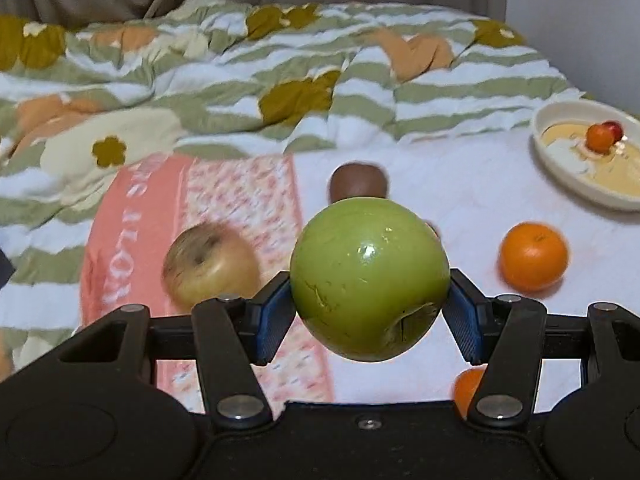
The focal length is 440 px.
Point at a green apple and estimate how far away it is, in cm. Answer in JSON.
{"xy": [368, 271], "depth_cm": 11.9}
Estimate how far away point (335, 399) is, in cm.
26.3
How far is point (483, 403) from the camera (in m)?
0.06
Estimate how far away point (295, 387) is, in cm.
26.7
